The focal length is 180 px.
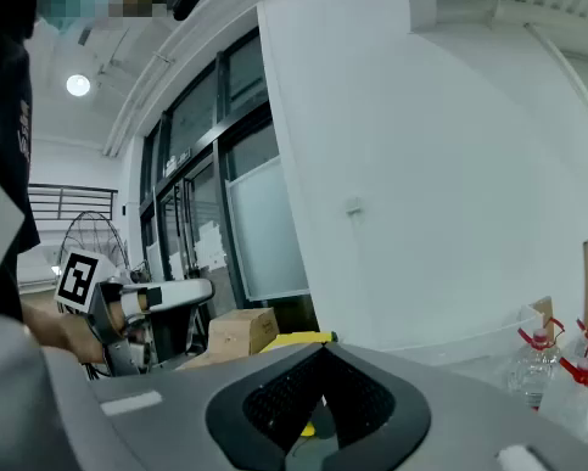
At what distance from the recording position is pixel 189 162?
226.2 cm

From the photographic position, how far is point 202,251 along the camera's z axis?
2.180 m

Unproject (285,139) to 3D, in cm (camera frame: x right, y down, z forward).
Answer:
(-7.0, -64.7, 119.5)

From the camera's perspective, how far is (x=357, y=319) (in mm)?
920

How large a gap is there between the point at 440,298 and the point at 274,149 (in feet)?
5.712

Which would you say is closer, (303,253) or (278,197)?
(303,253)

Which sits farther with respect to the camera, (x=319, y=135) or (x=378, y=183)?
(x=319, y=135)

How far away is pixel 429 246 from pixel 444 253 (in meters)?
0.088

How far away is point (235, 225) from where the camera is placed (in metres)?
1.906

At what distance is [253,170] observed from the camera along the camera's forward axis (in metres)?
1.781

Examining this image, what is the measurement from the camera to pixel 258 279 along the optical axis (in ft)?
5.673

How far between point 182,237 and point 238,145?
4.623 ft

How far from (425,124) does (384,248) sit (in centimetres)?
71.3

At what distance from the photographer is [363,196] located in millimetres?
928

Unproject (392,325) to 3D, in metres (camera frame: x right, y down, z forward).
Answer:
(0.519, 0.481, 0.819)

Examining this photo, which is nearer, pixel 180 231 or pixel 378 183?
pixel 378 183

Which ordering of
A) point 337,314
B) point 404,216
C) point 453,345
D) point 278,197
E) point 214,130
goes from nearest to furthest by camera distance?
point 453,345, point 404,216, point 337,314, point 278,197, point 214,130

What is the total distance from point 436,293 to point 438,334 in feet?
0.752

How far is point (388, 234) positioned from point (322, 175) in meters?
0.507

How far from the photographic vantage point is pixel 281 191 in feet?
5.232

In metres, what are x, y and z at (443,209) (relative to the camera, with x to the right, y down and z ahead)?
(0.713, -0.143, 0.713)

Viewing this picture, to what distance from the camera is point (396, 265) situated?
829mm

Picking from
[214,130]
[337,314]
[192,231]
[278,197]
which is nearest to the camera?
[337,314]
